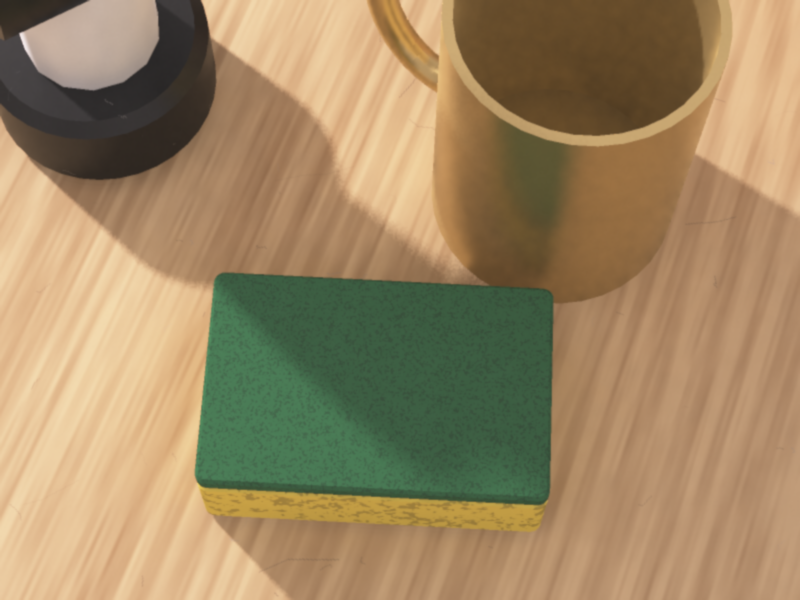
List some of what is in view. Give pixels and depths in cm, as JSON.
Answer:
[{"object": "sponge", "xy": [377, 402], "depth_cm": 49.1}]

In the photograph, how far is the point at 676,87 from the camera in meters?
0.519

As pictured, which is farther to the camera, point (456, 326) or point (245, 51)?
point (245, 51)

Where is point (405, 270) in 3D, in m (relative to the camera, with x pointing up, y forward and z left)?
(0.009, 0.545, -0.002)

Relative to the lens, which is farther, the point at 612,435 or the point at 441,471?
the point at 612,435

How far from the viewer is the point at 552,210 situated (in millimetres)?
482

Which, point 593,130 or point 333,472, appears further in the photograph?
point 593,130

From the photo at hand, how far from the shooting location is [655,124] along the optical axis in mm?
448

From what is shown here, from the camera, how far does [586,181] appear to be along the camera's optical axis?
0.464 meters

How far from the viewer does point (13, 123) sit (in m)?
0.537

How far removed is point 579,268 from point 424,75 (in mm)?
80

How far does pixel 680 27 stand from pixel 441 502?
152 millimetres

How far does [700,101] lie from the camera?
0.451 m

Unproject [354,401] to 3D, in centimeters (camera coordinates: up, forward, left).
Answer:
(-2.9, 49.1, 1.3)

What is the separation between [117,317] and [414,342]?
0.100 metres

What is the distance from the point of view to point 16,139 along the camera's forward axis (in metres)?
0.551

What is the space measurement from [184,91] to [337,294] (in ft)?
0.276

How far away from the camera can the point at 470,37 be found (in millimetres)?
510
